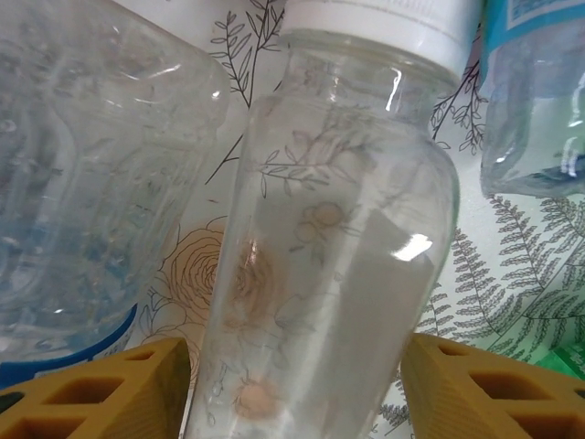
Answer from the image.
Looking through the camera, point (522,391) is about 7 centimetres away.
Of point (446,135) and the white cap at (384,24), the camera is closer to the white cap at (384,24).
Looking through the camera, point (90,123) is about 12 centimetres away.
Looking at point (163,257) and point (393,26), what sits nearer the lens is point (393,26).
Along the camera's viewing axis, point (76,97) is 11 centimetres out.
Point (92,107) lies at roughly 11 centimetres from the camera.
